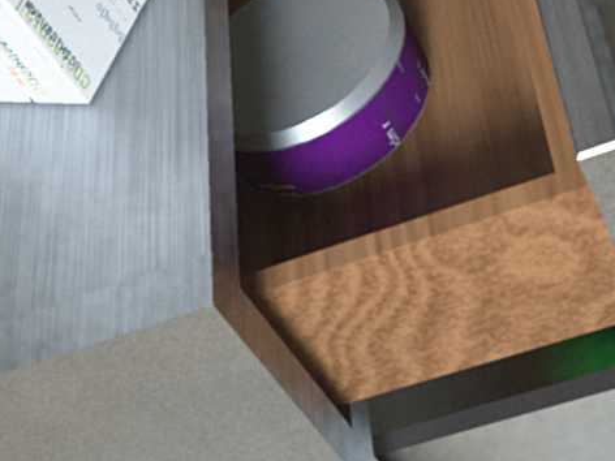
Query: is the can seen at (322, 82) further away than 350 mm from cam
Write 1 for yes and 0 for no.
Result: 1
Query: Let me know the depth of the spot at (259, 68). Roughly is fine.
Result: approximately 511 mm
Query: Which one is closer to the lens, the spot at (481, 56) or the spot at (155, 48), in this image?
Result: the spot at (155, 48)
